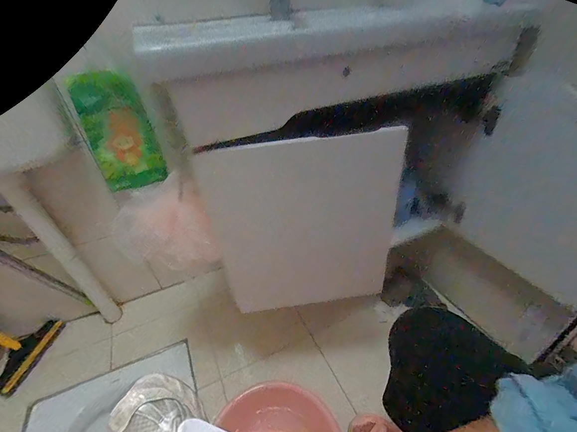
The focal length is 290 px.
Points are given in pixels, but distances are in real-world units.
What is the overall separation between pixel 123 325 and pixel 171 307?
161 mm

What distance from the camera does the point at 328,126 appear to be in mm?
502

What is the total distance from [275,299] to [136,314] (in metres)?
0.598

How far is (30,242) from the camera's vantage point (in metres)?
0.736

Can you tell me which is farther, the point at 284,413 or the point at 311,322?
the point at 311,322

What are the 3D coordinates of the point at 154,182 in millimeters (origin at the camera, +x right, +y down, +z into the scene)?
(-348, -87, 742)

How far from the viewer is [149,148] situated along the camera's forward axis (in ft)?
2.295

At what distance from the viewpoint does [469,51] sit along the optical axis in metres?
0.248

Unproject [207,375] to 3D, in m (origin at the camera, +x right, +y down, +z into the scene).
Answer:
(-0.228, 0.450, 0.804)

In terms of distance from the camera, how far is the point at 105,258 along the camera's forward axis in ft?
2.815

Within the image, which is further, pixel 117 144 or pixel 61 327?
pixel 61 327

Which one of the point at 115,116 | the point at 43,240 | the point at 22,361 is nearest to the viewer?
the point at 115,116

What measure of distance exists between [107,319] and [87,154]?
559 millimetres

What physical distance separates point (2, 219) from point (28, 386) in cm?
51.2

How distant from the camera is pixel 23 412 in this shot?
785mm

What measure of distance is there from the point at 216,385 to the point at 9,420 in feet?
1.829

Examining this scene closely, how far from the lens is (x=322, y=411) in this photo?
664 millimetres

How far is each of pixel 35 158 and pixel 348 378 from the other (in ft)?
3.239

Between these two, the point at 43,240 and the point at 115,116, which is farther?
the point at 43,240

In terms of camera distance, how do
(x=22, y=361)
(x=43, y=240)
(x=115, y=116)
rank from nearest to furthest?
(x=115, y=116) → (x=43, y=240) → (x=22, y=361)

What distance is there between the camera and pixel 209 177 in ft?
1.877

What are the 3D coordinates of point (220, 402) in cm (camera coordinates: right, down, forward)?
(-18.2, 50.2, 76.7)

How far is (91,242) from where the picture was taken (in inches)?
32.38
